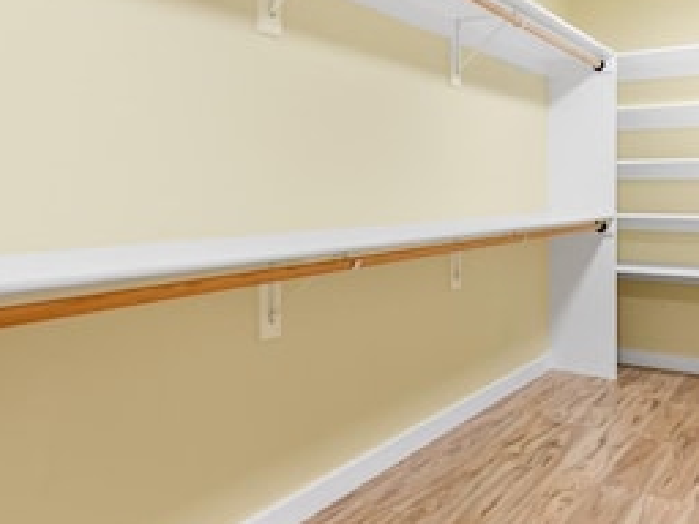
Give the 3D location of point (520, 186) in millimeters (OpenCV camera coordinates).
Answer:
(780, -353, 3280)

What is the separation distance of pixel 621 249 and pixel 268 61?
2.54 meters

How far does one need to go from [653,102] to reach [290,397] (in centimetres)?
261

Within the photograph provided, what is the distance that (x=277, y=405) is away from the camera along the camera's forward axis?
1.99 meters

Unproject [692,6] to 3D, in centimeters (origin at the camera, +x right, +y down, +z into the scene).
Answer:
(172, -128, 347)

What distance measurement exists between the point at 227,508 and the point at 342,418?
488 millimetres

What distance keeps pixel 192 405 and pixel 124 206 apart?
0.49 m

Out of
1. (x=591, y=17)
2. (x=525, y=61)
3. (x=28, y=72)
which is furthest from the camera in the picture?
(x=591, y=17)

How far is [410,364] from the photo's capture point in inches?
101

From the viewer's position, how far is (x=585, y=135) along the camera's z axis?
3.38m

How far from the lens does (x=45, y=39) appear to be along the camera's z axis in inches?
53.5

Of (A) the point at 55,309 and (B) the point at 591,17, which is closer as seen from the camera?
(A) the point at 55,309

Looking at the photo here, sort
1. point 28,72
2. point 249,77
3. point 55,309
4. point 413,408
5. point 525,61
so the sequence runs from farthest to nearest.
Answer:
point 525,61 → point 413,408 → point 249,77 → point 28,72 → point 55,309

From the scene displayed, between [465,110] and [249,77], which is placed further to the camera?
[465,110]

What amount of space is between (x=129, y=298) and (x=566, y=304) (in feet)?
8.90

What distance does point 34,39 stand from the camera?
52.8 inches

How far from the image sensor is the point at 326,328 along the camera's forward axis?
2.15 meters

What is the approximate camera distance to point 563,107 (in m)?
3.43

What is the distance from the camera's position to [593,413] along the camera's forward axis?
9.87ft

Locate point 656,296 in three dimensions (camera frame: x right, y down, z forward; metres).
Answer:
(1.56, 0.16, 3.69)

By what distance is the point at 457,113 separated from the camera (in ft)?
9.09

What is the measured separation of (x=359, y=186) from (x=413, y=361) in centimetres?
69
